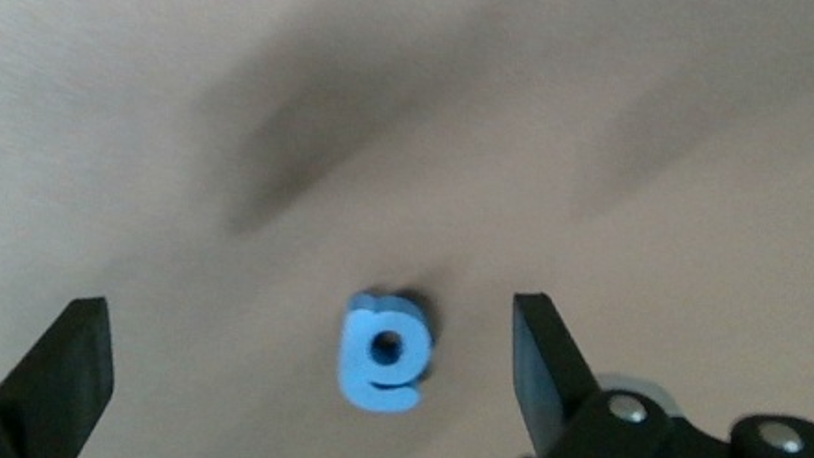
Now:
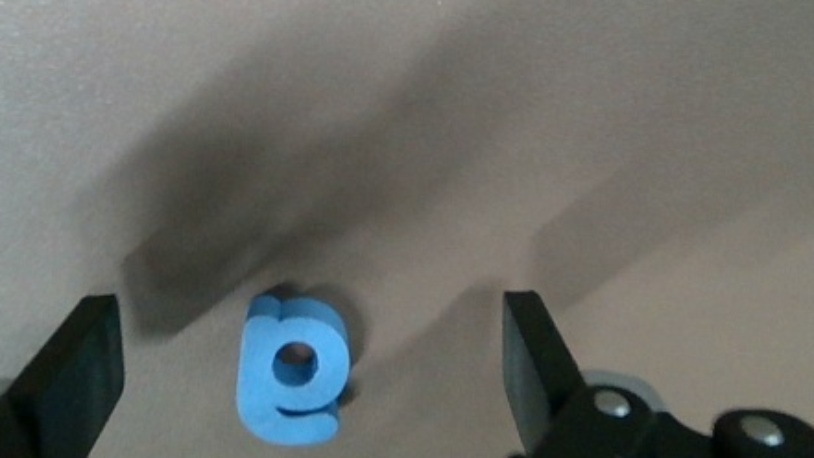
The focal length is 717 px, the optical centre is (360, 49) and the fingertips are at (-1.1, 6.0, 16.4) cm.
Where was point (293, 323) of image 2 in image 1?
[384, 315]
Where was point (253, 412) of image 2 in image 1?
[353, 386]
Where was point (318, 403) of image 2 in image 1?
[405, 378]
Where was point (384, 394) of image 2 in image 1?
[465, 356]
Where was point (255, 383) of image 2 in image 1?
[354, 363]
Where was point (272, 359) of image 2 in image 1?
[368, 344]
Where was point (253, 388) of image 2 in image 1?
[353, 367]
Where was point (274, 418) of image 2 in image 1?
[369, 390]
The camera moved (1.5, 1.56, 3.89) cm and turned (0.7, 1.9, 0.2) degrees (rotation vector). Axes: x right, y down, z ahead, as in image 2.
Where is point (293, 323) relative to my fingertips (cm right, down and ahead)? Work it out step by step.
Same point in image 1: (384, 315)
Lens distortion: small
Corrected for the turn = (384, 315) rotated by (-0.7, -1.9, -0.2) degrees = (361, 325)
Parallax in x = 361 - 293 = 68 px
Pixels from centre = 361 - 360 = 1 px
Depth = (focal length × move right - pixels from centre × move ahead) / parallax = (717 × 1.5 - 1 × 3.89) / 68 = (1075.5 - 3.89) / 68 = 1071.61 / 68 = 15.8 cm
Right of the camera = (x - centre x) × depth / focal length = (293 - 360) × 15.8 / 717 = -1.5 cm
Down from the camera = (y - centre y) × depth / focal length = (323 - 49) × 15.8 / 717 = 6.0 cm
From the fingertips = (right, down, depth) - fingertips = (-1.5, 6.0, 15.8) - (-1.1, 6.0, 16.4) = (-0.4, 0.0, -0.6) cm
Between the fingers? yes
